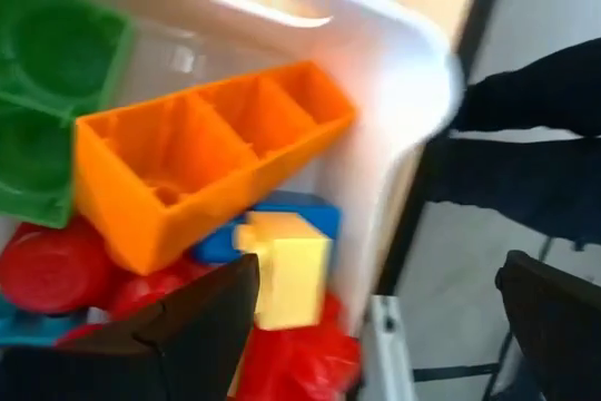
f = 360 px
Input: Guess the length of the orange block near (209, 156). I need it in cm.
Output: 8.7
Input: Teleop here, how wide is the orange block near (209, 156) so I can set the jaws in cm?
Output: 3.9
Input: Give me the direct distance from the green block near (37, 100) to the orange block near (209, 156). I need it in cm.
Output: 4.6
